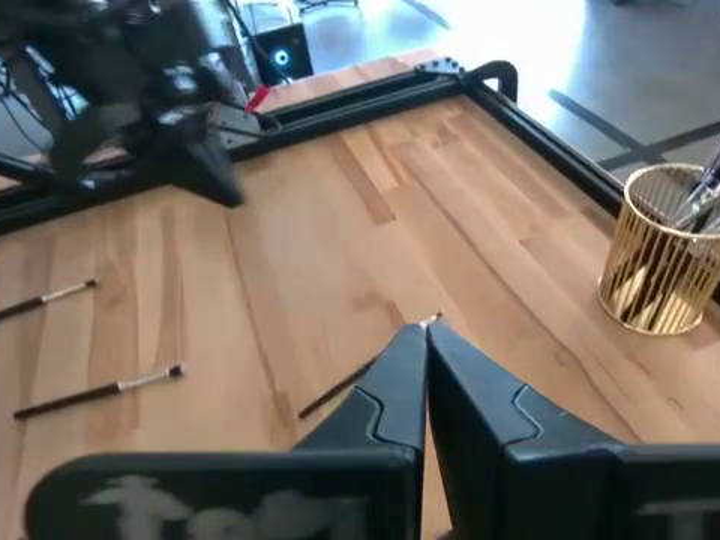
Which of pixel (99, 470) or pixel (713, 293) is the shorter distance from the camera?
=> Pixel (99, 470)
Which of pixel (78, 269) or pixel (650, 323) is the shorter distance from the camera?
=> Pixel (650, 323)
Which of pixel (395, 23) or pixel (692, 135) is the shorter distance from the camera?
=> Pixel (692, 135)
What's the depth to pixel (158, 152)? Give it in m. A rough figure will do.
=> About 0.35m
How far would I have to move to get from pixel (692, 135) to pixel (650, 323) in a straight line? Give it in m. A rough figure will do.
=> About 2.00m
